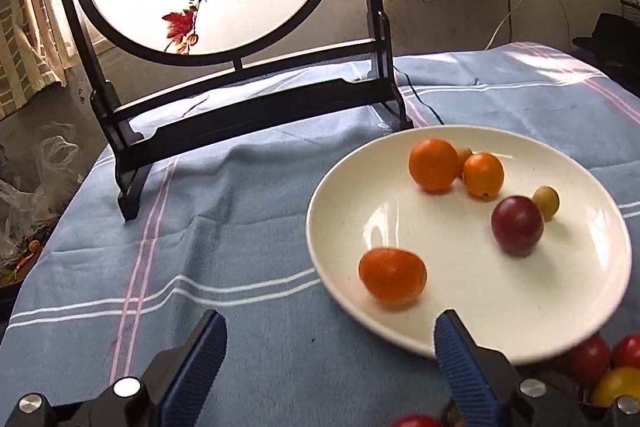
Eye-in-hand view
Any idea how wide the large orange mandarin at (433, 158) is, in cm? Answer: 4.6 centimetres.
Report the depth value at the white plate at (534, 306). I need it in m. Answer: 0.208 metres.
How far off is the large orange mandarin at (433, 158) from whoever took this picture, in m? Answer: 0.301 metres.
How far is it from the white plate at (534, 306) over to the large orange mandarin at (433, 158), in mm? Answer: 153 millimetres.
